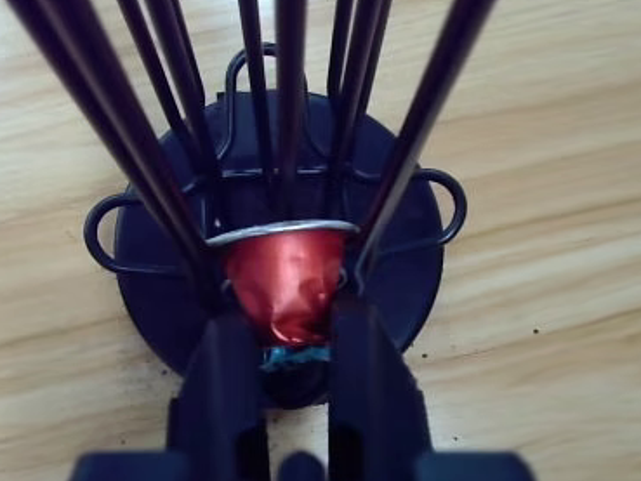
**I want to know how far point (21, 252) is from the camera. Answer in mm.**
177 mm

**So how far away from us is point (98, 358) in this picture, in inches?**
6.6 in

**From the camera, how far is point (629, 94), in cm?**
21.2 cm

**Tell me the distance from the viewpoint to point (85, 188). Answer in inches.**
7.3 in

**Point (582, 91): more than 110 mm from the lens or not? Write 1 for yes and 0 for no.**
1

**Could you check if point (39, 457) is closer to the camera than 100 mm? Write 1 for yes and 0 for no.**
0

